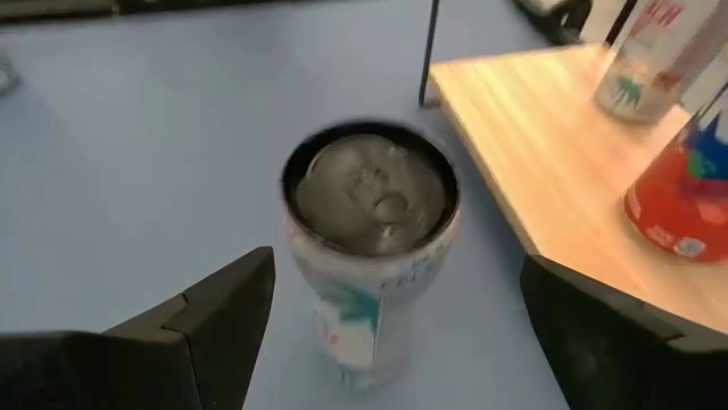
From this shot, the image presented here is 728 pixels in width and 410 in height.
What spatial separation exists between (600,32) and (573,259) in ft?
1.169

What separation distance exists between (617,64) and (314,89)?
27.4 cm

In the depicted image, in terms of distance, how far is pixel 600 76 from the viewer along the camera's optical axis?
1.109ft

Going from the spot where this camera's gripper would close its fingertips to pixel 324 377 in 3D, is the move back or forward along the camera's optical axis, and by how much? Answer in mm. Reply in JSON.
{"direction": "forward", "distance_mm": 108}

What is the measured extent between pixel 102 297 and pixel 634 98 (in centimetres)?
41.3

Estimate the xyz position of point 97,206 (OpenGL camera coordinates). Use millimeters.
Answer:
(-218, 0, -294)

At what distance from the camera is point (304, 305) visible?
0.246 m

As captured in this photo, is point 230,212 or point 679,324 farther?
point 230,212

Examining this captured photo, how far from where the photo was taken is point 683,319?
2.75 inches

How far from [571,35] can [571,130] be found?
0.728 ft

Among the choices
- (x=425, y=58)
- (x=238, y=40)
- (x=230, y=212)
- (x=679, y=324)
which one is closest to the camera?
(x=679, y=324)

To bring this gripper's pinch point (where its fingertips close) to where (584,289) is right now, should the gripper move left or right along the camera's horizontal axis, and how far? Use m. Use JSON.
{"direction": "right", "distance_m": 0.037}

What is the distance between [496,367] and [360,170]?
0.538 feet

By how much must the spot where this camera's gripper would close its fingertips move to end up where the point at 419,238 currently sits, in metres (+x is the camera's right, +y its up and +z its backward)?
(0.005, 0.009, -0.004)

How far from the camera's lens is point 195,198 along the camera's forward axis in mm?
302

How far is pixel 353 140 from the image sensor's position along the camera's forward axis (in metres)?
0.132

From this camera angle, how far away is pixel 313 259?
0.381 ft

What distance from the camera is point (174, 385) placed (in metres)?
0.058

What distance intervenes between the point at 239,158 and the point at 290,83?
117 mm

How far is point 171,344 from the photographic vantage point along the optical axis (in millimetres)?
56

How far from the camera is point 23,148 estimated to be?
331 millimetres

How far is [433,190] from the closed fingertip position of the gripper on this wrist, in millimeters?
29

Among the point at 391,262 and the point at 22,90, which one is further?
the point at 22,90

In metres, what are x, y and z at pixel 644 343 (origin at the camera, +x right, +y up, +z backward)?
(0.049, -0.024, -0.065)

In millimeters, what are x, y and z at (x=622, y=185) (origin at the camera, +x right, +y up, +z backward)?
(176, 15, -253)

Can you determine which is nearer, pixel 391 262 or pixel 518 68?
pixel 391 262

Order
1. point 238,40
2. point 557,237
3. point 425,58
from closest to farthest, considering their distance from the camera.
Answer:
point 557,237 → point 425,58 → point 238,40
